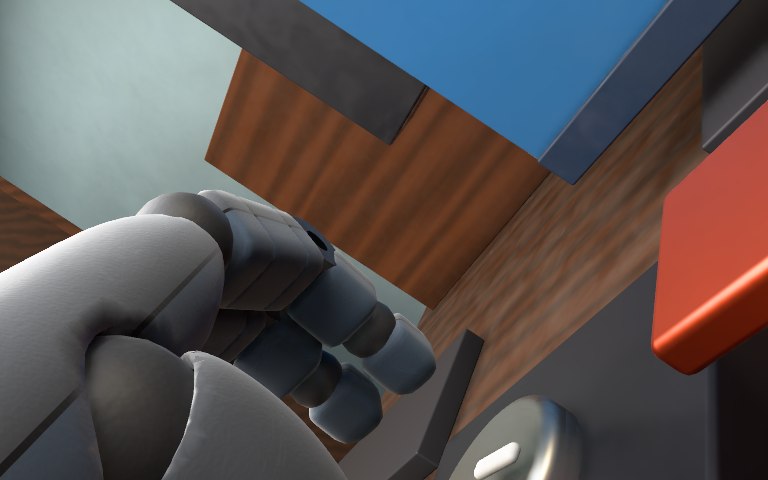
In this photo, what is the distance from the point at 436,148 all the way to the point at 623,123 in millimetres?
494

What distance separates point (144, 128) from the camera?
194.8cm

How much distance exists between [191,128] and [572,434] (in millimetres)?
1856

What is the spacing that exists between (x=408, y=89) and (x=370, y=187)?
1.698 ft

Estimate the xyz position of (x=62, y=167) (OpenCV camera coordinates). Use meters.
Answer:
(-1.058, -0.238, 2.187)

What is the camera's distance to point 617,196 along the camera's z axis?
0.527 meters

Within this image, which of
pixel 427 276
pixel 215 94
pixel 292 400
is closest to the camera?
pixel 427 276

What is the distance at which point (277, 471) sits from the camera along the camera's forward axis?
0.236 ft

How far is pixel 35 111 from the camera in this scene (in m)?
2.079

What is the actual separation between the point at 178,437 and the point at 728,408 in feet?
0.328

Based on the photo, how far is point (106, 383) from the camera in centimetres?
6.7

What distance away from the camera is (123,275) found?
0.082 m

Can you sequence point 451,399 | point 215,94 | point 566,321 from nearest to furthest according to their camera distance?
point 566,321 → point 451,399 → point 215,94

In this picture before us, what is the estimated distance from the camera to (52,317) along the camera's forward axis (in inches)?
2.69

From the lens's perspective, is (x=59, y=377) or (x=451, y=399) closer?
(x=59, y=377)

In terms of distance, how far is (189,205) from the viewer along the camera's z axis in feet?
0.375

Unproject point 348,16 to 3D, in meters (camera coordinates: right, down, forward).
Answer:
(-0.023, -0.148, 0.439)

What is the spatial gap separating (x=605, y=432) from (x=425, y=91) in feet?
1.182

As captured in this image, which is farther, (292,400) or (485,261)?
(292,400)

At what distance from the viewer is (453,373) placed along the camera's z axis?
0.593 meters

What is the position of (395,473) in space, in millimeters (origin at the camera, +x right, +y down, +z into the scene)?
(10, 194, 552)

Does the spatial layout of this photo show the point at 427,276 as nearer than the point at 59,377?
No

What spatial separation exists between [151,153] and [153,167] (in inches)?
1.98
